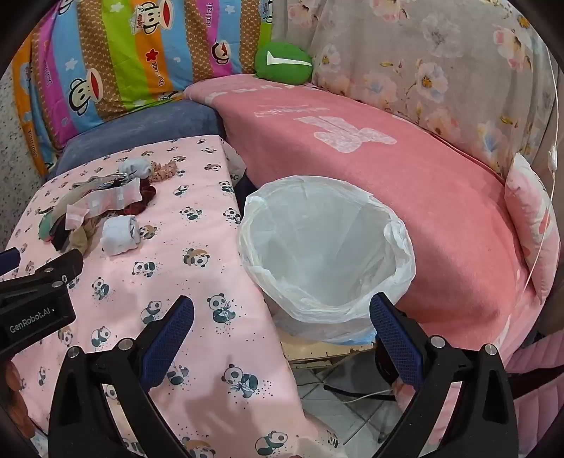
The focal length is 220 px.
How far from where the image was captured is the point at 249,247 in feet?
0.869

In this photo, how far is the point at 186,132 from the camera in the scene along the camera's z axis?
0.722 m

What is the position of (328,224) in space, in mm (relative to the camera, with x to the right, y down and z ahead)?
(91, -25, 434)

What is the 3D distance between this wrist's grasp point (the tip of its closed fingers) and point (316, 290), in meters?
0.377

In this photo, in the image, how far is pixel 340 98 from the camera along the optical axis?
89.2 cm

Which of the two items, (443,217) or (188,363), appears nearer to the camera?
(188,363)

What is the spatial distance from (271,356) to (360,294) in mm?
235

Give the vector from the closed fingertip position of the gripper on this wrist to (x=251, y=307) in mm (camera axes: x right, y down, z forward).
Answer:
(-36, 40, 100)

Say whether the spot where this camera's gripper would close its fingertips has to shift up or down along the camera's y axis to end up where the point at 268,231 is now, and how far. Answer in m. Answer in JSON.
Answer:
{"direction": "up", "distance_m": 0.046}

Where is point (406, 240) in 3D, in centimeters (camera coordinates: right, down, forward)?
(18.7, 0.4, 29.5)

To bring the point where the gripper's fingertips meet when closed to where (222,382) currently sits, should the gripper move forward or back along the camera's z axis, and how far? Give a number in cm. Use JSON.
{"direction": "forward", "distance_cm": 4.1}

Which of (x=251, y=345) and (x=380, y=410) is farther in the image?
(x=380, y=410)

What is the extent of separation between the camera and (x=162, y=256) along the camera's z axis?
260 mm

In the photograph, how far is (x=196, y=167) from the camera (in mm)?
412

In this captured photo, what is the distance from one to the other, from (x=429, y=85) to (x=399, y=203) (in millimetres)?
739

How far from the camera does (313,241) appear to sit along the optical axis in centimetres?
47.3

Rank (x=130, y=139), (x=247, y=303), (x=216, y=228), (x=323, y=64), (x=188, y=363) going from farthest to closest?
(x=323, y=64)
(x=130, y=139)
(x=216, y=228)
(x=247, y=303)
(x=188, y=363)

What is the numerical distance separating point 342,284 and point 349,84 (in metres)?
1.058

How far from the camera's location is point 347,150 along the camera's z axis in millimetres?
439

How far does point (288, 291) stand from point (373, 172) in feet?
0.985

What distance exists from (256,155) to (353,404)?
1048mm

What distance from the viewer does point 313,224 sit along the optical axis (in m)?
0.441

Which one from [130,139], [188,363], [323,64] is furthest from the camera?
[323,64]

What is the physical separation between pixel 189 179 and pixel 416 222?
16.47 inches

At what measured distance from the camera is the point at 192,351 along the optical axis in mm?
187

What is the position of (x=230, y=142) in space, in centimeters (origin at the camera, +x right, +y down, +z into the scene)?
(-19.8, -35.2, 74.3)

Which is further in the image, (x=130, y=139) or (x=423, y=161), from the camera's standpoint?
(x=130, y=139)
